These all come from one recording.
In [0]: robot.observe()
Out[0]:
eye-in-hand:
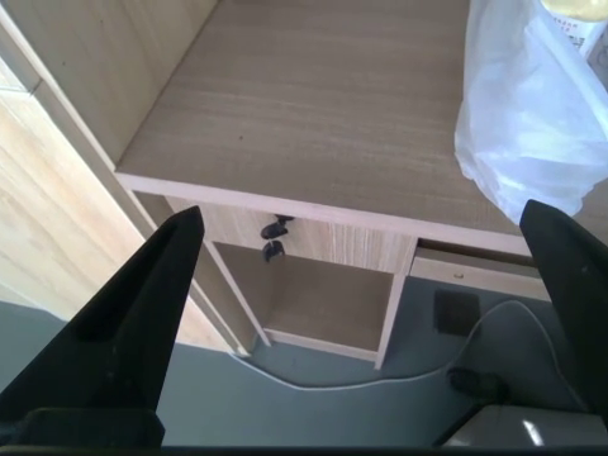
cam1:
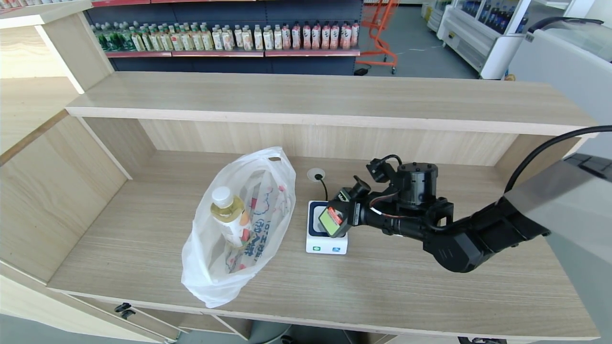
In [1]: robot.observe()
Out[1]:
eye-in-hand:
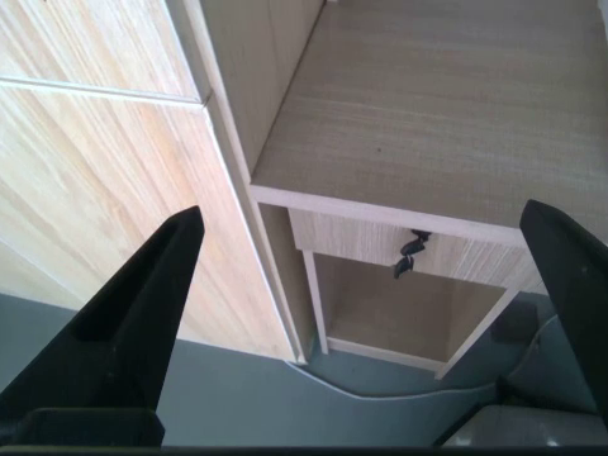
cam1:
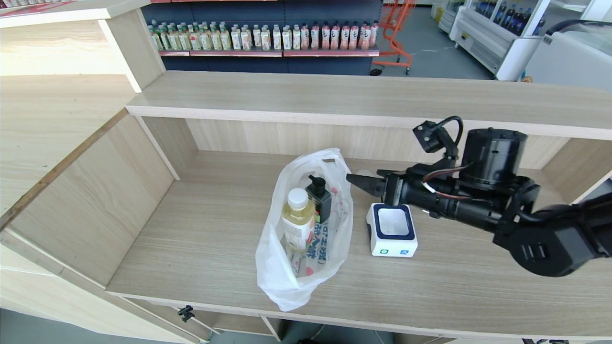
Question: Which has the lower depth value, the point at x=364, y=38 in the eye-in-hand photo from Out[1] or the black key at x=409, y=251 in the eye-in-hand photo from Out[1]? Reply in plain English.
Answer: Looks like the black key at x=409, y=251 in the eye-in-hand photo from Out[1].

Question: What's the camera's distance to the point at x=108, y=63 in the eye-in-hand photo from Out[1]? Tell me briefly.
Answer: Somewhere near 30.9 centimeters.

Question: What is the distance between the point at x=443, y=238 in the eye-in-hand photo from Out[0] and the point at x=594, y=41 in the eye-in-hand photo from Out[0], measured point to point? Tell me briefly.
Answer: Close to 21.4 centimeters.

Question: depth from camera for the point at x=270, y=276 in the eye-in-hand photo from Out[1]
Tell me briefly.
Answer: About 59.1 centimeters.

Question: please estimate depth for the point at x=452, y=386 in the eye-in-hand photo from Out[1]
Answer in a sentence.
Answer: That's 97.4 centimeters.

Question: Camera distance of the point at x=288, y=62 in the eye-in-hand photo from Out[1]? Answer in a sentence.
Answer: The depth is 47.6 centimeters.

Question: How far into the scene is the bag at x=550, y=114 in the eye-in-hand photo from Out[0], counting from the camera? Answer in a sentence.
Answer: The depth is 29.2 centimeters.

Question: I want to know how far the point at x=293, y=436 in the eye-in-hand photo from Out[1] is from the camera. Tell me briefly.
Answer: Depth: 95.9 centimeters.

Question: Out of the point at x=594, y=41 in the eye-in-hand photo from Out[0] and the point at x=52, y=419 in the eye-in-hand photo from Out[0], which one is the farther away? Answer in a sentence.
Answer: The point at x=594, y=41 in the eye-in-hand photo from Out[0] lies farther out.

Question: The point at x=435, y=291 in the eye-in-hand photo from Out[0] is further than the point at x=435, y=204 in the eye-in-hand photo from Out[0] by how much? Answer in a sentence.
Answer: That's about 70.5 centimeters.

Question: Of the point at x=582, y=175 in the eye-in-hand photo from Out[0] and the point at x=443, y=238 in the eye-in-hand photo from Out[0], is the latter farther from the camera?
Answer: yes

